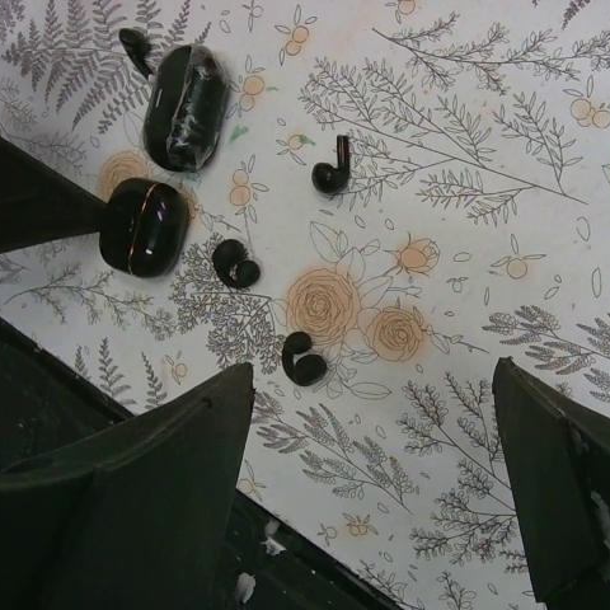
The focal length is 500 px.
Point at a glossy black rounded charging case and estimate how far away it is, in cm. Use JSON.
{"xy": [146, 212], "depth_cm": 26.5}
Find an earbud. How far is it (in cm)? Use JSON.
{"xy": [331, 178], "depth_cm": 24.7}
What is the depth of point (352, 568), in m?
0.246
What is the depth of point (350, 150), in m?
0.254
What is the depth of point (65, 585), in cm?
6.4
